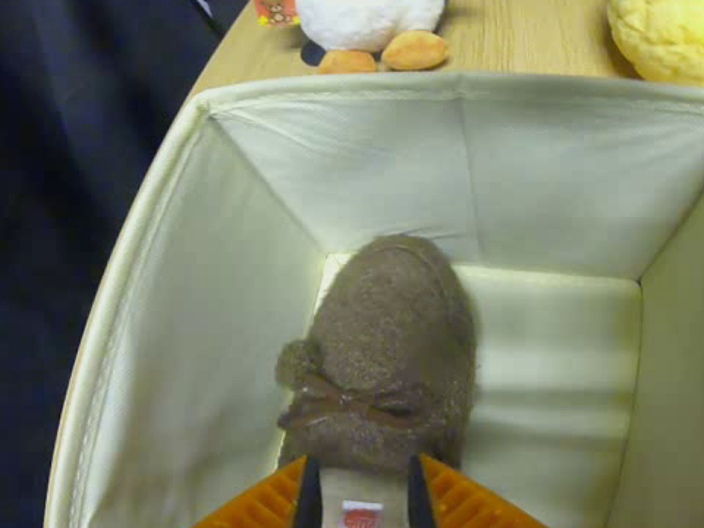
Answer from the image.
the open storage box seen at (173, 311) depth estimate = 16 centimeters.
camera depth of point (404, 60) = 35 centimeters.
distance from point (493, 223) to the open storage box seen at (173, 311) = 15 centimeters.
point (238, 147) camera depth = 19 centimeters.
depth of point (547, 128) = 15 centimeters.
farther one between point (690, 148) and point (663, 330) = Point (663, 330).
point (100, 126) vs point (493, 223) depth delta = 50 centimeters.
